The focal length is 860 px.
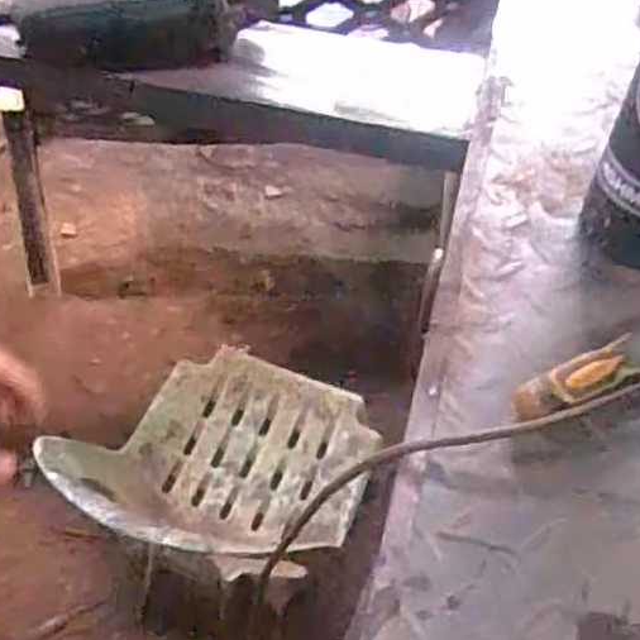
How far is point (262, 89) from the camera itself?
31.81 inches

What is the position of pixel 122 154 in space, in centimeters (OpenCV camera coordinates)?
(-48.6, -40.5, 211.7)

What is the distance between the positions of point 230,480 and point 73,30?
2.772 ft

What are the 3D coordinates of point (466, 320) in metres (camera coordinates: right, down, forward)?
(0.093, 0.000, 0.546)

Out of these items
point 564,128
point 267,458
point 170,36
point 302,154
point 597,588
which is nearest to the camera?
point 597,588

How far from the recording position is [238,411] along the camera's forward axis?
4.981 feet

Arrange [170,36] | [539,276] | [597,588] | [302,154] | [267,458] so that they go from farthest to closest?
[302,154], [267,458], [170,36], [539,276], [597,588]

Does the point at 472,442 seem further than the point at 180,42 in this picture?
No

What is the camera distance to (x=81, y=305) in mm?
1899

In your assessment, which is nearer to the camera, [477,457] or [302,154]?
[477,457]

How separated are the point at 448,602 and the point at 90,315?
1.566 meters

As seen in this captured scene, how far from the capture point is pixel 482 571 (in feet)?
1.474

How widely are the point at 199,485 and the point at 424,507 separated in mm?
1034

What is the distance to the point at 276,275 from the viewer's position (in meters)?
1.935

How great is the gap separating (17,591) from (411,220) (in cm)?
115.7

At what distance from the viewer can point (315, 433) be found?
1.498 metres

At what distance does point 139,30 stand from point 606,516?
0.624m

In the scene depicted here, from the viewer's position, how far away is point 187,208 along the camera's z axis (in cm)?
206.6

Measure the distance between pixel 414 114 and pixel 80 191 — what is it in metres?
1.444

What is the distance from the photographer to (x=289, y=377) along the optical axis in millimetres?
1558

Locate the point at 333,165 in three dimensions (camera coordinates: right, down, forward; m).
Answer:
(0.033, -0.383, 2.127)

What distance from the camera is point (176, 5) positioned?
2.655 feet

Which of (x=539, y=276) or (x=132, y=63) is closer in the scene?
(x=539, y=276)
